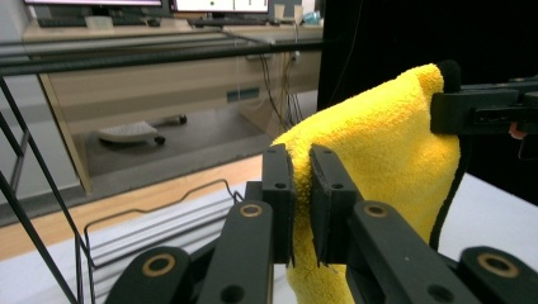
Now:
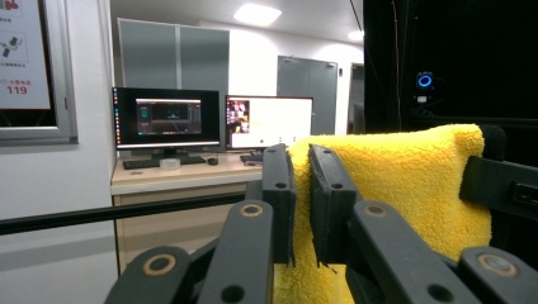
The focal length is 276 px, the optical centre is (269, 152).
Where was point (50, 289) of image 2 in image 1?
out of view
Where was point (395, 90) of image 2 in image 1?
out of view
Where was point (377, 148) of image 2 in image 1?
moved
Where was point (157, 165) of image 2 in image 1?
[84, 24]
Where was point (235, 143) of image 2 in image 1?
[181, 5]
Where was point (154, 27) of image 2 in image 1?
out of view
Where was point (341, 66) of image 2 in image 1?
out of view
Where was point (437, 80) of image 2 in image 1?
out of view
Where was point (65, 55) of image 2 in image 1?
out of view
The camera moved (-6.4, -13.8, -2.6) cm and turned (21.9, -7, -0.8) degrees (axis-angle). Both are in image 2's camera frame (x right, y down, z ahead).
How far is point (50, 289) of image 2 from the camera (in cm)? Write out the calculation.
Same point in image 1: out of view, so can't triangulate
Estimated depth ≈ 115.3 cm
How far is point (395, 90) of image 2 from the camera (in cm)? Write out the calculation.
Same point in image 1: out of view, so can't triangulate
Estimated depth ≈ 141.2 cm
